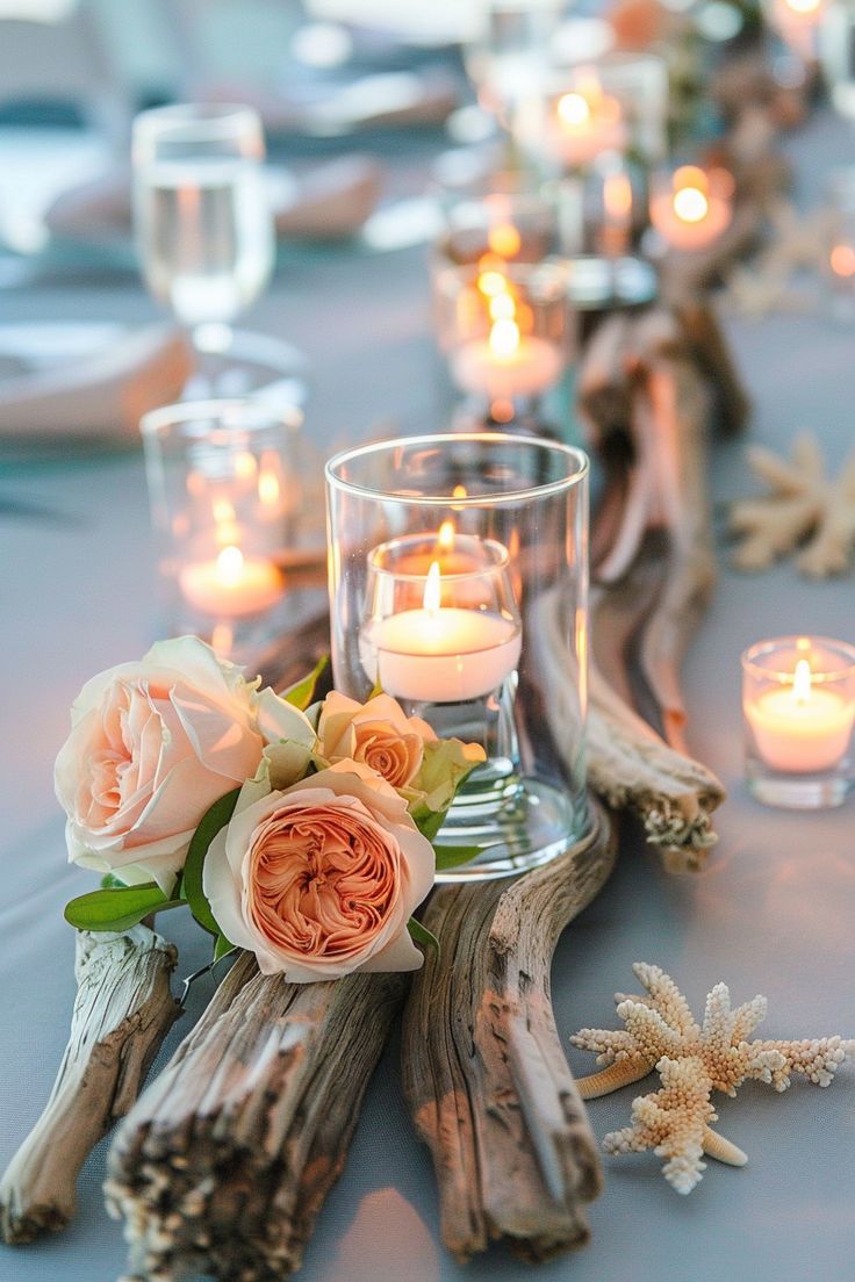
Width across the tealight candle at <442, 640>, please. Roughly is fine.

52mm

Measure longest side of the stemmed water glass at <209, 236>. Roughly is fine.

147mm

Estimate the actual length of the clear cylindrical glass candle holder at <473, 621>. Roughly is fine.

141mm

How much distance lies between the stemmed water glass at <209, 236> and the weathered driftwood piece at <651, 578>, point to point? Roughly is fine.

354mm

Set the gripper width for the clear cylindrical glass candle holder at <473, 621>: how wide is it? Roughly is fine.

83mm

